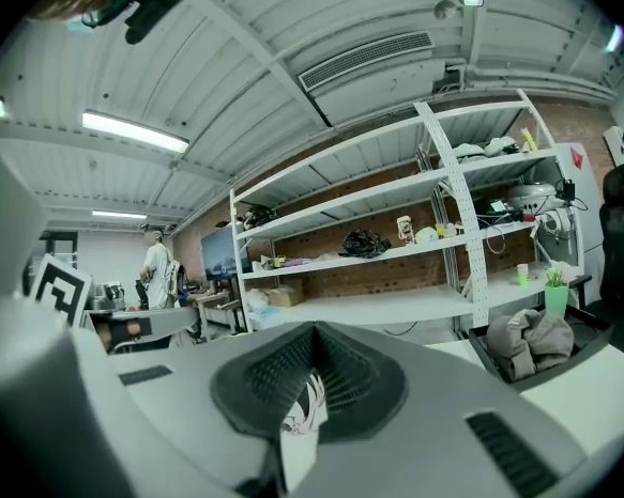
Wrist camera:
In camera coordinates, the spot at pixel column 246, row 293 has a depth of 1.64 m.
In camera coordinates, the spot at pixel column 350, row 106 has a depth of 1.30 m.
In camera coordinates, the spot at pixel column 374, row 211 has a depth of 1.49 m.
